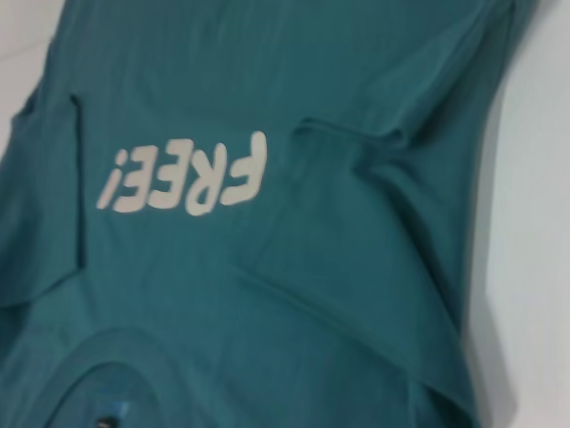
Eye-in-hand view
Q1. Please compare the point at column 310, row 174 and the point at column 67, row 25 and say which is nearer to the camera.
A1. the point at column 310, row 174

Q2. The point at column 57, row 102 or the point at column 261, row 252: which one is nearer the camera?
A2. the point at column 261, row 252

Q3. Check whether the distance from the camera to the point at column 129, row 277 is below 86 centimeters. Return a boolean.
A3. true

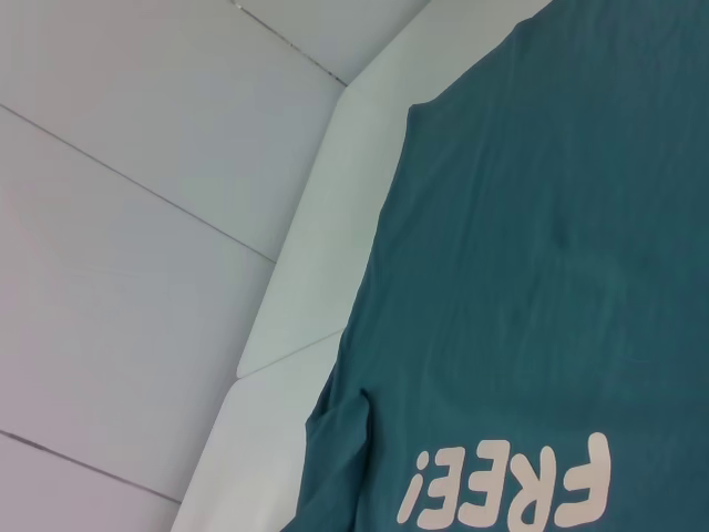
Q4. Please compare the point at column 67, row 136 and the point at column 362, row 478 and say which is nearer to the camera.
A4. the point at column 362, row 478

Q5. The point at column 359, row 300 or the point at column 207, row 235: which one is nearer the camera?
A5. the point at column 359, row 300

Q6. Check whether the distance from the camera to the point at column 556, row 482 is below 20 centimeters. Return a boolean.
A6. false

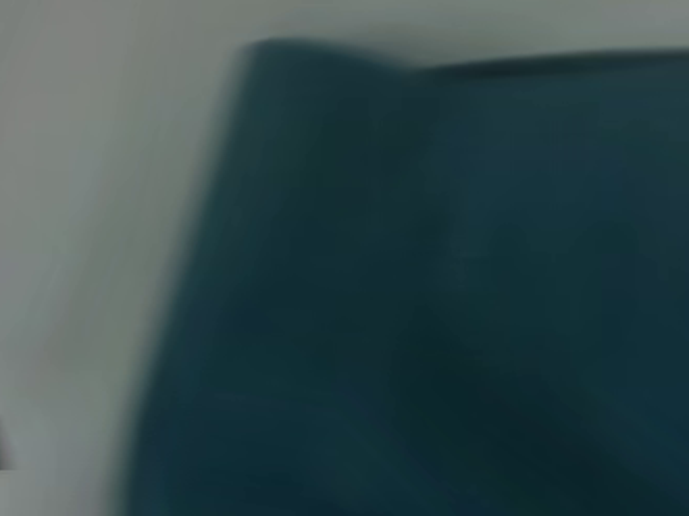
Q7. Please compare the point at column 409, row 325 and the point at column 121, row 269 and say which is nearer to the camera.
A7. the point at column 409, row 325

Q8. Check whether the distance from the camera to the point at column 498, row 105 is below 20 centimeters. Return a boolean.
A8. false

